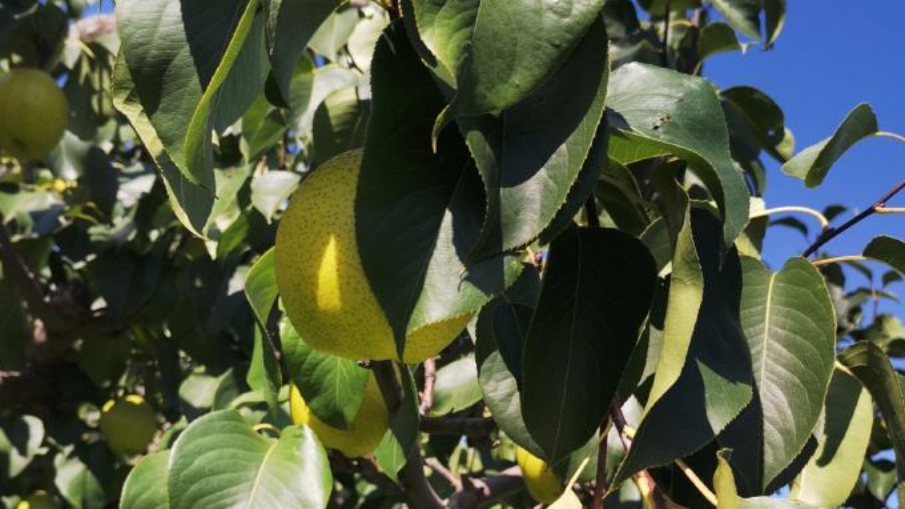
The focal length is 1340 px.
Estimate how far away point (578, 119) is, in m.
0.45
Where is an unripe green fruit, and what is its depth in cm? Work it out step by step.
Position in the image: (27, 113)
Edge pixels: (13, 67), (37, 159)
Span in pixels = sqrt((37 - 13)^2 + (159 - 67)^2) = 95 px
Actual span: about 7.4 cm
Distance from the camera = focal length * actual span / span in pixels = 1340 * 7.4 / 95 = 104.4 cm
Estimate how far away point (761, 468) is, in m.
0.53
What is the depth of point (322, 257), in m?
0.54
